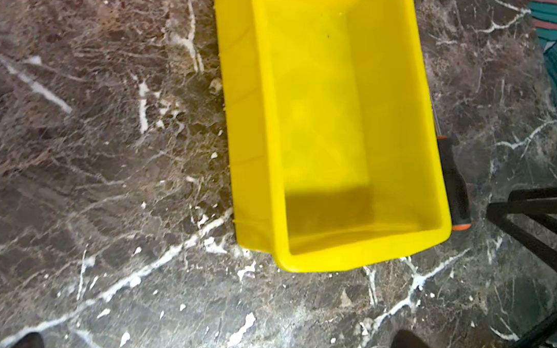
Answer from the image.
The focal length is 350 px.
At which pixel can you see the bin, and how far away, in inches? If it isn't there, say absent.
(329,95), 14.6 inches

